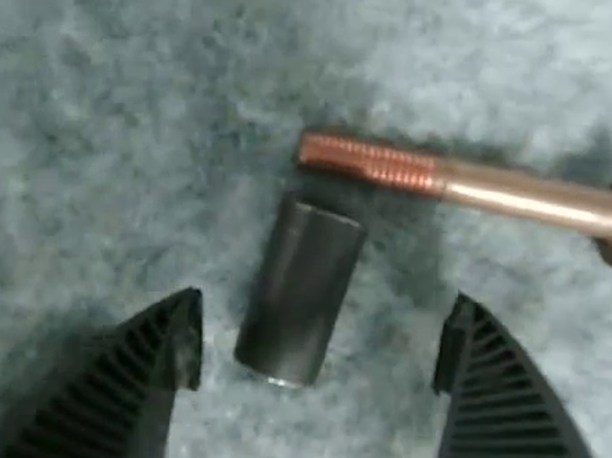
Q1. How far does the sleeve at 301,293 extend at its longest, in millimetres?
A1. Around 35 millimetres

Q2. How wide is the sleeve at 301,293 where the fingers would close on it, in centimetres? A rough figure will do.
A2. Around 2 centimetres

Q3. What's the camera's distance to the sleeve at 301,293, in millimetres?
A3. Around 123 millimetres

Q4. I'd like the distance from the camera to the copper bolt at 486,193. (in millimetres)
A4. Around 124 millimetres

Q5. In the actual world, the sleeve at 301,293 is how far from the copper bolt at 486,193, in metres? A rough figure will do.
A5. Around 0.04 metres

